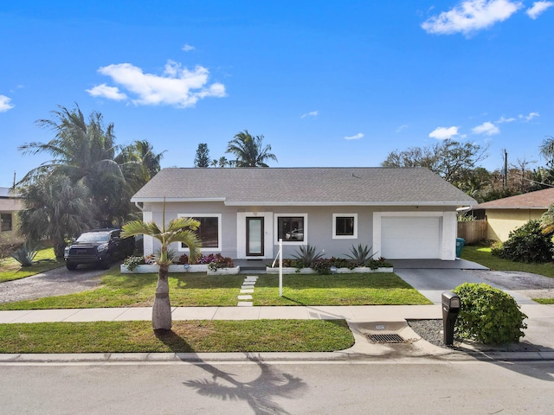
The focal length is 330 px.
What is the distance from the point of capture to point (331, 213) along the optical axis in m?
14.6

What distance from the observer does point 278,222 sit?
14.7 metres

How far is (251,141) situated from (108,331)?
3164 cm

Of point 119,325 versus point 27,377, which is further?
point 119,325

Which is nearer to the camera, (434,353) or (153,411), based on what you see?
(153,411)

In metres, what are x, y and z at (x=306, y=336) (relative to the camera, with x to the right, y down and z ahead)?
(0.59, 2.57, 6.48)

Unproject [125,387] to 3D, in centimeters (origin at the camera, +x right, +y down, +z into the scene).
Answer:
(-223, 266, 481)

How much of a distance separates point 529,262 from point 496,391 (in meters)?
13.0

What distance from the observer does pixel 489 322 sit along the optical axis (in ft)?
19.6

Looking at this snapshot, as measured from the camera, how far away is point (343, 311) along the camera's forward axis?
318 inches

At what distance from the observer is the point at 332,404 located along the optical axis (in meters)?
4.36

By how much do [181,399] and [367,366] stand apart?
9.83 feet

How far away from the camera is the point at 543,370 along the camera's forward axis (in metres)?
5.30

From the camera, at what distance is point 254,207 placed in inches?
577

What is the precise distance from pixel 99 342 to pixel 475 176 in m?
39.6

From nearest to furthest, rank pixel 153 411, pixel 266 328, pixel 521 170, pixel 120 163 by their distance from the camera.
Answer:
pixel 153 411
pixel 266 328
pixel 120 163
pixel 521 170

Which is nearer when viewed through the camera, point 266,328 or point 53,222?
point 266,328

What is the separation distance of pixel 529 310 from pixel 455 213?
696 centimetres

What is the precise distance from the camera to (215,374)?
518 cm

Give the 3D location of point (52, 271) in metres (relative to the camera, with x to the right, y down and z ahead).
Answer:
(-9.64, 2.77, 14.00)

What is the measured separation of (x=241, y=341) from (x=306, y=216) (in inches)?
350

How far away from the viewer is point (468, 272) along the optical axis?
488 inches

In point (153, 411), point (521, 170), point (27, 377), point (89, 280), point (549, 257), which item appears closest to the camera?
point (153, 411)
